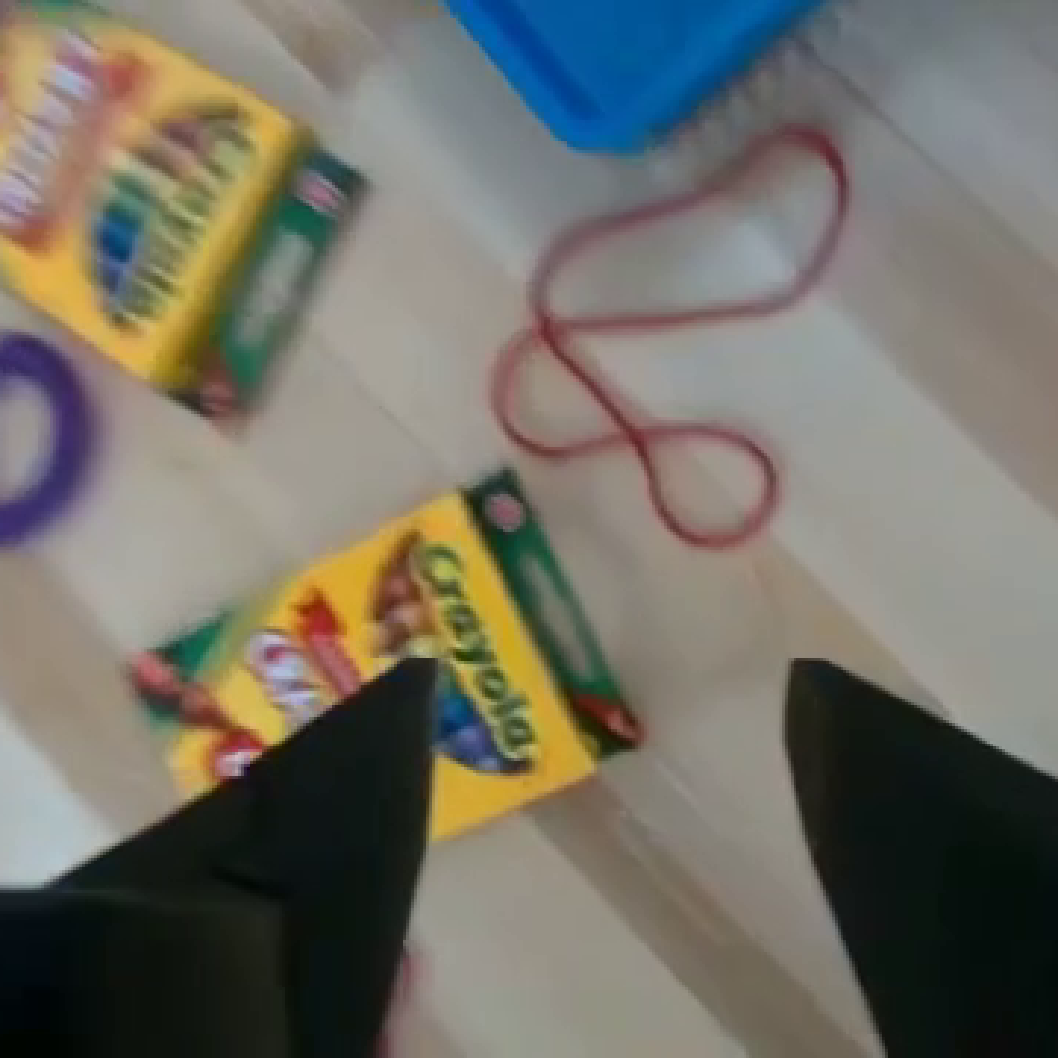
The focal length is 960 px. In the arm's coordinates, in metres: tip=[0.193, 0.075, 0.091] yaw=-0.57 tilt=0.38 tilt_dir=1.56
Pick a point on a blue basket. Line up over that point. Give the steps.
Blue basket: pixel (615, 63)
Where the gripper would land: (665, 595)
Offset right in the image ≈ -0.007 m
Offset up in the image ≈ 0.098 m
Image right, in the arm's axes = (cos(yaw), sin(yaw)) = (cos(-0.57), sin(-0.57)) = (0.842, -0.540)
Image up, in the arm's axes = (-sin(yaw), cos(yaw)) = (0.540, 0.842)
Move = offset right * image right + offset up * image up = -0.007 * (0.842, -0.540) + 0.098 * (0.540, 0.842) = (0.047, 0.086) m
Target = tip + move = (0.193, 0.075) + (0.047, 0.086) = (0.240, 0.161) m
Distance to move = sqrt(0.047^2 + 0.086^2) = 0.098 m
Lined up before the move (within 0.02 m)? 0.098 >= 0.02, so no
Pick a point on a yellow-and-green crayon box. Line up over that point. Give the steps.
Yellow-and-green crayon box: pixel (119, 180)
Where the gripper would land: (665, 595)
Offset right in the image ≈ -0.131 m
Offset up in the image ≈ 0.098 m
Image right, in the arm's axes = (cos(yaw), sin(yaw)) = (cos(-0.57), sin(-0.57)) = (0.842, -0.540)
Image up, in the arm's axes = (-sin(yaw), cos(yaw)) = (0.540, 0.842)
Move = offset right * image right + offset up * image up = -0.131 * (0.842, -0.540) + 0.098 * (0.540, 0.842) = (-0.057, 0.153) m
Target = tip + move = (0.193, 0.075) + (-0.057, 0.153) = (0.136, 0.228) m
Distance to move = sqrt((-0.057)^2 + 0.153^2) = 0.163 m
Lined up before the move (within 0.02 m)? 0.163 >= 0.02, so no
